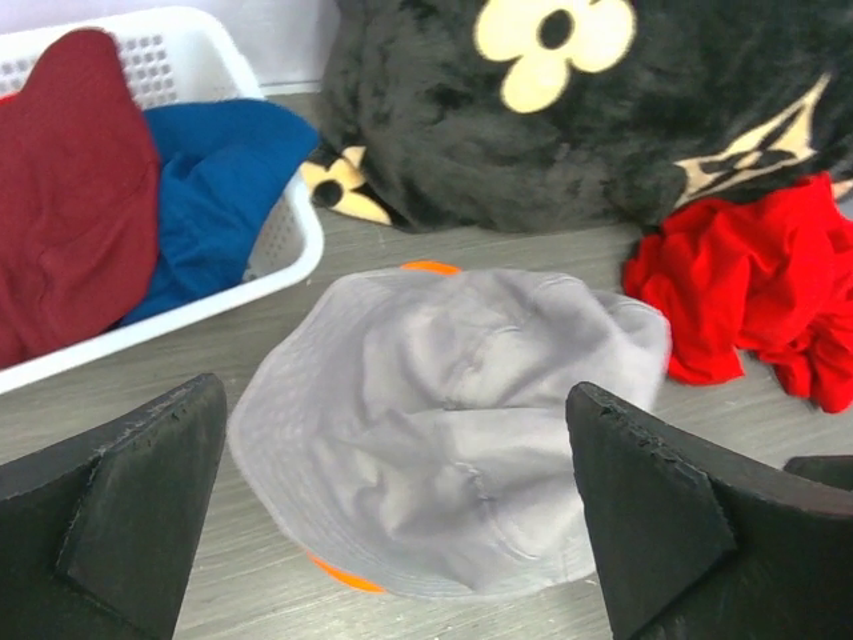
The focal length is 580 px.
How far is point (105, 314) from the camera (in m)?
0.382
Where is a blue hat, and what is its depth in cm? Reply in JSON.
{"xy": [235, 146], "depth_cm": 42.6}
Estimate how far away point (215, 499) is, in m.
0.457
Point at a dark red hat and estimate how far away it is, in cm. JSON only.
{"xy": [8, 247], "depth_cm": 38.0}
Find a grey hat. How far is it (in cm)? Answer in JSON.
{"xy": [396, 432], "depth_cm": 25.2}
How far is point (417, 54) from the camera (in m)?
0.429
